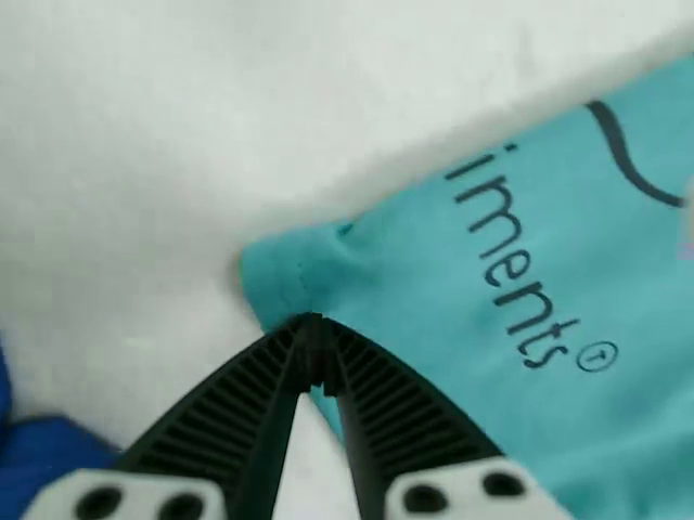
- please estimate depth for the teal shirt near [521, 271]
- ~5.4 inches.
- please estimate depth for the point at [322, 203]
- ~5.1 inches.
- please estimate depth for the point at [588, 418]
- ~6.2 inches.
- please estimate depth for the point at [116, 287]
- ~5.5 inches.
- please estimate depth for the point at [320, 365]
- ~4.6 inches.
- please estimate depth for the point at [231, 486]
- ~3.1 inches.
